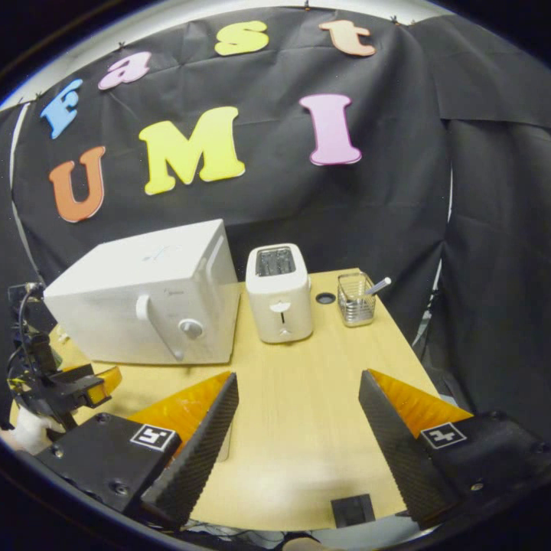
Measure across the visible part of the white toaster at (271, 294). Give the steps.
Real size ≈ 12.1 cm
Opposite edges: (249, 298), (310, 288)
Size in pixels = √((310 − 249)² + (298 − 288)²) = 62 px
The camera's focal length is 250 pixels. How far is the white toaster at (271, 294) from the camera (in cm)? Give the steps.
Distance = focal length × real size ÷ size in pixels = 250 × 12.1 ÷ 62 = 48.8 cm
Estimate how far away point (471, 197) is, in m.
0.64
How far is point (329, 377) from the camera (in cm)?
43.4
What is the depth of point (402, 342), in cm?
48.6
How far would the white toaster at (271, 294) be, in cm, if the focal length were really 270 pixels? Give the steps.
Distance = focal length × real size ÷ size in pixels = 270 × 12.1 ÷ 62 = 52.7 cm
